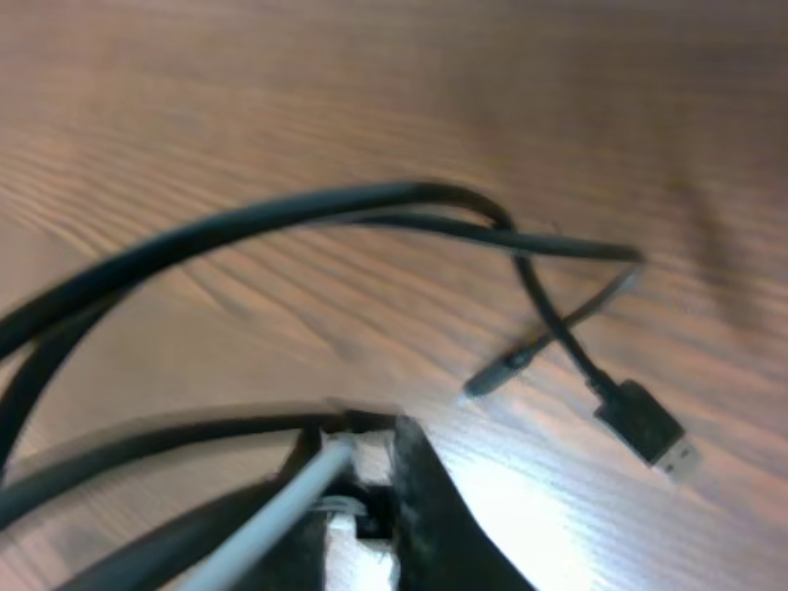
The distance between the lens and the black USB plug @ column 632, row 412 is 22 centimetres.
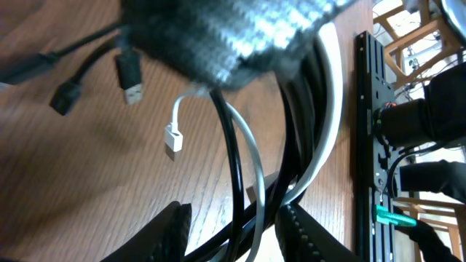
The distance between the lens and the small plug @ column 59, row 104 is 18 centimetres.
